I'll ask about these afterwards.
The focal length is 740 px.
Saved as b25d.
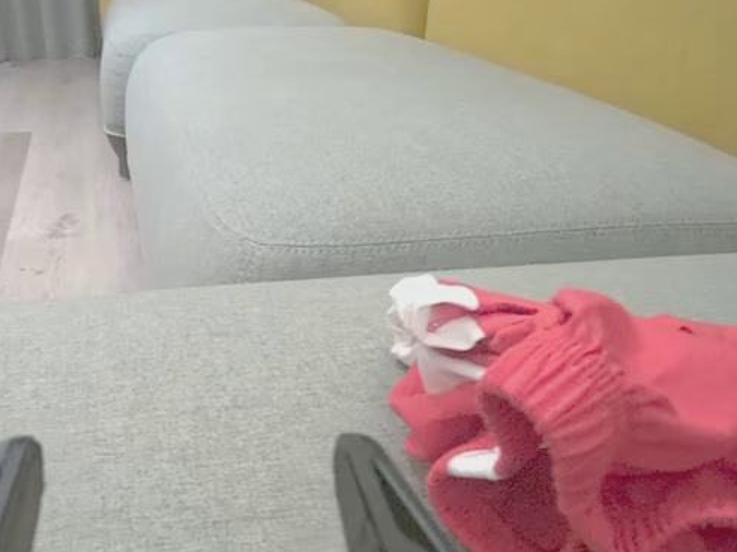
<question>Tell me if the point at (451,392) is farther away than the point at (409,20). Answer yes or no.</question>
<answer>No.</answer>
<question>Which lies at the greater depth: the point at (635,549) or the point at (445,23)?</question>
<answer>The point at (445,23).</answer>
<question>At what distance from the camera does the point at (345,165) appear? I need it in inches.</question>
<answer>26.7 inches.</answer>
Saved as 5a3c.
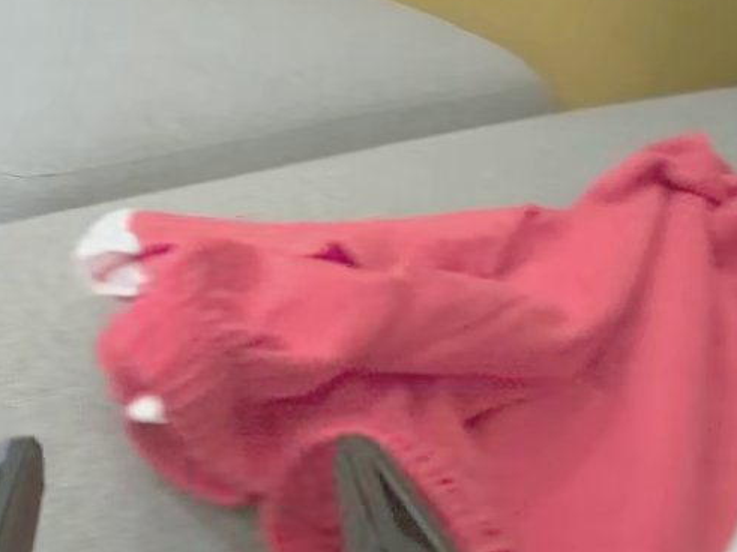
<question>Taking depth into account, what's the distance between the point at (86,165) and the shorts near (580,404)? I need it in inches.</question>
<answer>16.4 inches.</answer>
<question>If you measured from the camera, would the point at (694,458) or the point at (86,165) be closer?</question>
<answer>The point at (694,458).</answer>
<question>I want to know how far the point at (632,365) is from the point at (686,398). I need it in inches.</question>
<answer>0.9 inches.</answer>
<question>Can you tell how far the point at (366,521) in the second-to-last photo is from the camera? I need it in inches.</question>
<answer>3.5 inches.</answer>
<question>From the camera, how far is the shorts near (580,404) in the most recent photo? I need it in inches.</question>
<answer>9.8 inches.</answer>
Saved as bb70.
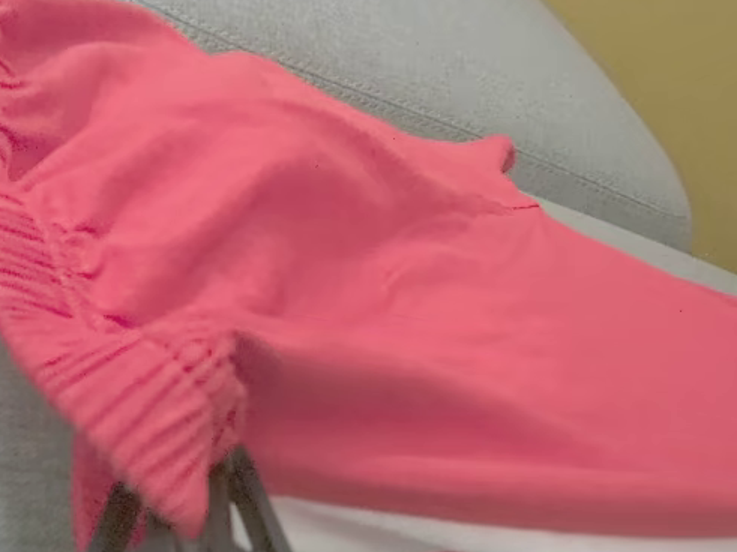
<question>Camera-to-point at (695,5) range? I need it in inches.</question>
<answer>33.0 inches.</answer>
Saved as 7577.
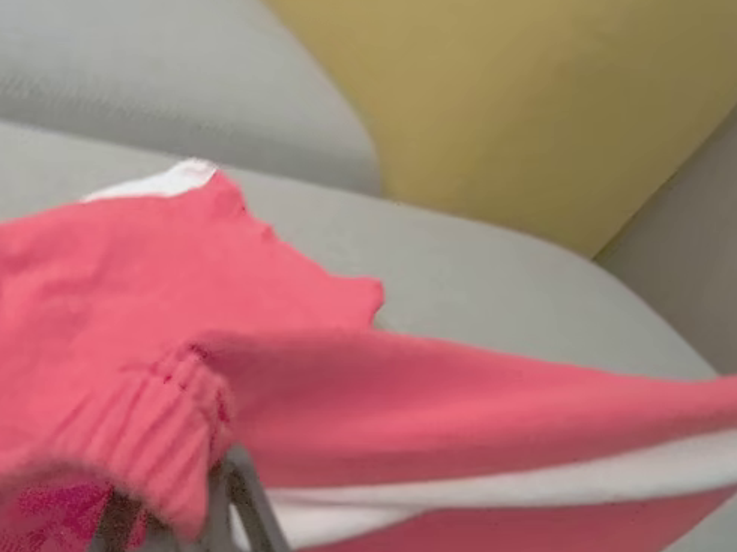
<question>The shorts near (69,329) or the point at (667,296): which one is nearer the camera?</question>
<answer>The shorts near (69,329).</answer>
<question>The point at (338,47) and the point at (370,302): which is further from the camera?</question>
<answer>The point at (338,47).</answer>
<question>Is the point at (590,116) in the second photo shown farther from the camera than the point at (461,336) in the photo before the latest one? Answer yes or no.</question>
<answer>Yes.</answer>
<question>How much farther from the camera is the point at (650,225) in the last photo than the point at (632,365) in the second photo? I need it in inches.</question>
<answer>29.0 inches.</answer>
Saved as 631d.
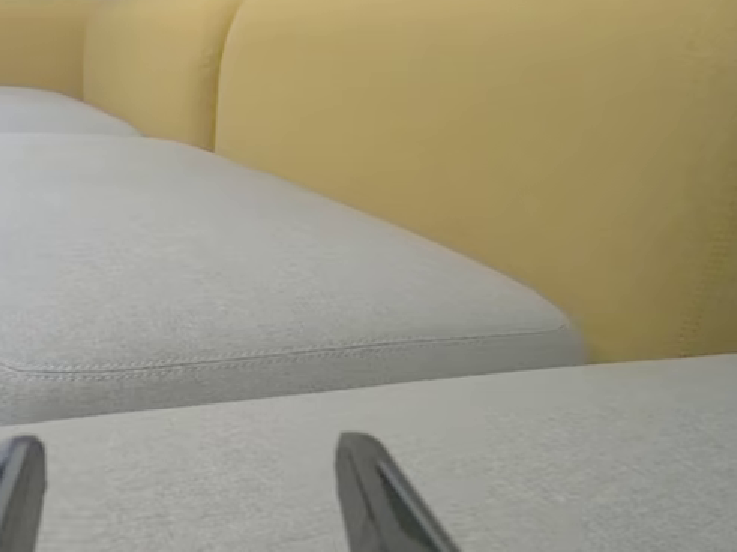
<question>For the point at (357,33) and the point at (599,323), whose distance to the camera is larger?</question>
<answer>The point at (357,33).</answer>
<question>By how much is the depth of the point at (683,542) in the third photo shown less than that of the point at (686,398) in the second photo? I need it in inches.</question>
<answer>2.7 inches.</answer>
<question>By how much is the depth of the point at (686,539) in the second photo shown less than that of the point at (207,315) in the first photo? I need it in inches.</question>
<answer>6.6 inches.</answer>
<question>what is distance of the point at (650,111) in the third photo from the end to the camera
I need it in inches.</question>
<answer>33.0 inches.</answer>
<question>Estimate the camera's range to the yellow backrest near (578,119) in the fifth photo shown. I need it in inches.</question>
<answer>31.7 inches.</answer>
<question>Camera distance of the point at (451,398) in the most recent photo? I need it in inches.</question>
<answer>15.5 inches.</answer>
